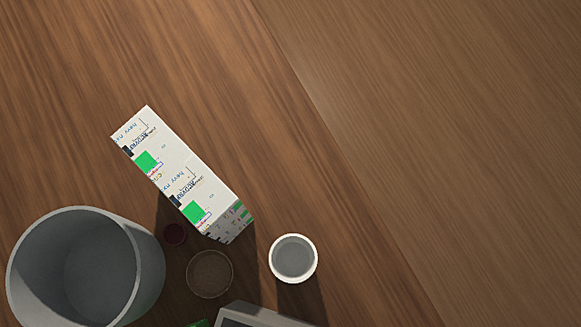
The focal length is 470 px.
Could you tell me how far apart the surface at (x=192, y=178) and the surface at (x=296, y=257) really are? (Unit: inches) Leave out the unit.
8.2
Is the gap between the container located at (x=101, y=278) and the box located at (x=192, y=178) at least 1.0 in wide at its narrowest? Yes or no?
yes
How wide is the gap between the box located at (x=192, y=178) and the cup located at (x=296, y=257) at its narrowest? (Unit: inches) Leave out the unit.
1.7
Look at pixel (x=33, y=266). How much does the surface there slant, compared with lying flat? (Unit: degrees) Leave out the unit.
88
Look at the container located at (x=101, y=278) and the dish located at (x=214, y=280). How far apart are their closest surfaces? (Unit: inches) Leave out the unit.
1.2
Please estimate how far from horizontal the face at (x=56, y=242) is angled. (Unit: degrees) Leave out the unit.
88
